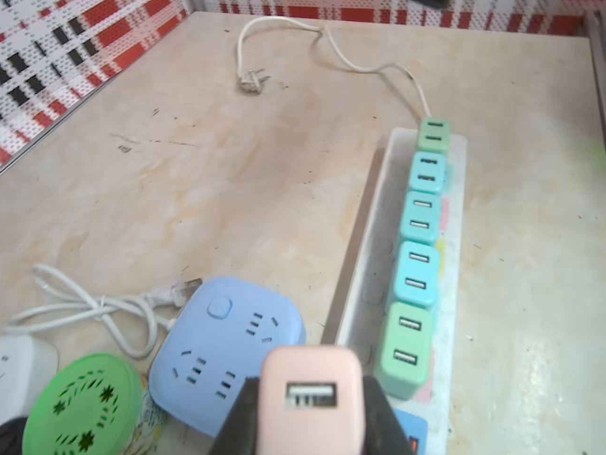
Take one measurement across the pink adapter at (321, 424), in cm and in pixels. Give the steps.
Physical size: about 2.5 cm
Edge pixels: (257, 424), (365, 424)
Size in pixels = 365 - 257 = 108 px
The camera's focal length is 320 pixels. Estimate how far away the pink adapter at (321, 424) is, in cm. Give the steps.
Distance from the camera = focal length * physical size / size in pixels = 320 * 2.5 / 108 = 7.4 cm
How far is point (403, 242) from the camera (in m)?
0.218
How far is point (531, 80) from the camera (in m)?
0.413
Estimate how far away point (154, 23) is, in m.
0.653
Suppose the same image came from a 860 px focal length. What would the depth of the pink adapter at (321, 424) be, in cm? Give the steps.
Distance from the camera = focal length * physical size / size in pixels = 860 * 2.5 / 108 = 19.9 cm
